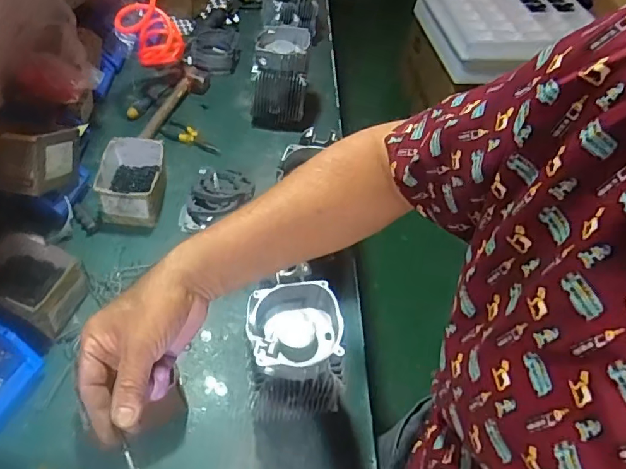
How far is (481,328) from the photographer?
0.317m

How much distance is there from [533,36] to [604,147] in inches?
69.38

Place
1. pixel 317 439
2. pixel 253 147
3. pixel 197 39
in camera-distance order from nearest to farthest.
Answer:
pixel 317 439, pixel 253 147, pixel 197 39

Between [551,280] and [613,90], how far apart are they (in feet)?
0.302

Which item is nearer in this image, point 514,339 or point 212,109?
point 514,339

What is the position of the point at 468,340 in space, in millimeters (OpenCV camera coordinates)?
(93, 64, 326)

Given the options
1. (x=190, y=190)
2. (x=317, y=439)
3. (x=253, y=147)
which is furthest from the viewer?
(x=253, y=147)

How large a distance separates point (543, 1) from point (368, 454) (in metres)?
1.854

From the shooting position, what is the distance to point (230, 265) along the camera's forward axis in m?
0.420

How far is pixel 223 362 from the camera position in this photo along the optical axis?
79.1 cm

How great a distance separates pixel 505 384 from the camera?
282 millimetres

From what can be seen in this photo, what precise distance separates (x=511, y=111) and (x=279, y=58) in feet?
2.530

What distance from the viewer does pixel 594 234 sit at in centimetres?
23.5

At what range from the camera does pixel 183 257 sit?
1.332 ft

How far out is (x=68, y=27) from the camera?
0.897 meters

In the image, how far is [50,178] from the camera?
0.786m

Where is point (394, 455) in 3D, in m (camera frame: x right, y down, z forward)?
(0.101, 0.287, 0.696)

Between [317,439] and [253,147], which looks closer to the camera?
[317,439]

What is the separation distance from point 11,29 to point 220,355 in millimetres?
792

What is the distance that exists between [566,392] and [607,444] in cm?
2.6

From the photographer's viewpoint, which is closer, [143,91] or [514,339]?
[514,339]

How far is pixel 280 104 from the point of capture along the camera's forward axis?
3.553 ft

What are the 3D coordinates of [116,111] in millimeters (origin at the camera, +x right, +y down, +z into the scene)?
(-494, -307, 1131)
